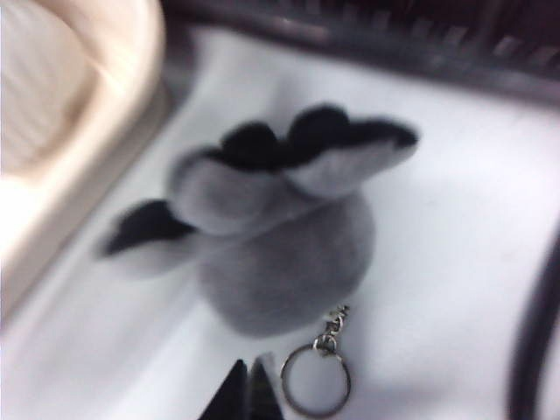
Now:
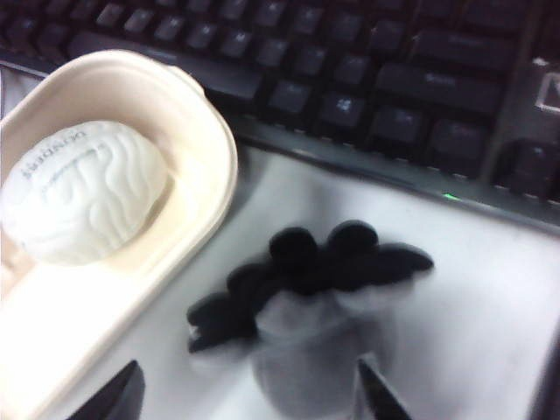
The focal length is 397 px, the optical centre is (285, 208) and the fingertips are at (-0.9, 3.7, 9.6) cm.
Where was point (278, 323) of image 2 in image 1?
[208, 209]
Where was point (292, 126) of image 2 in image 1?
out of view
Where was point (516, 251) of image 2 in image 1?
[517, 134]
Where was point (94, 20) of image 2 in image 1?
out of view
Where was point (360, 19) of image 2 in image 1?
out of view
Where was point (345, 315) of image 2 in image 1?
[302, 202]
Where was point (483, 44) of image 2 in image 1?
out of view
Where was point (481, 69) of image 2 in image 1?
out of view
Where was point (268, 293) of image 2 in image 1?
[190, 164]
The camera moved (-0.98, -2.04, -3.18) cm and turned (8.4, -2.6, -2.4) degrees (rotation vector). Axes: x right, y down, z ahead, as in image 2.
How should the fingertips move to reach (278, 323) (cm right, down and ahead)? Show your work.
In image 1: (208, 209)
Lens distortion: small
Without the rotation = (208, 209) rotated by (-8.4, 2.6, 2.4) degrees = (225, 265)
Shift in y = 265 - 323 = -58 px
Pixels from centre = 265 - 208 = 57 px
Depth = (focal length * move down - pixels from centre * move ahead) / shift = (397 * (-2.04) - 57 * (-3.18)) / (-58) = (-809.88 - (-181.26)) / (-58) = -628.62 / (-58) = 10.8 cm
Right of the camera = (x - centre x) * depth / focal length = (278 - 285) * 10.8 / 397 = -0.2 cm
Down from the camera = (y - centre y) * depth / focal length = (323 - 208) * 10.8 / 397 = 3.1 cm
Offset = (right, down, depth) - fingertips = (-0.2, 3.1, 10.8) - (-0.9, 3.7, 9.6) = (0.7, -0.6, 1.2) cm
Would closing now pinch that exact spot? maybe
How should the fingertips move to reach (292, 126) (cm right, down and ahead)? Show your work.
In image 1: out of view, so can't triangulate
Depth by eye ~ 17.7 cm
Right of the camera = (x - centre x) * depth / focal length = (292 - 285) * 17.7 / 397 = 0.3 cm
Down from the camera = (y - centre y) * depth / focal length = (126 - 208) * 17.7 / 397 = -3.7 cm
Offset = (right, down, depth) - fingertips = (0.3, -3.7, 17.7) - (-0.9, 3.7, 9.6) = (1.2, -7.4, 8.1) cm
Would closing now pinch that exact spot? no
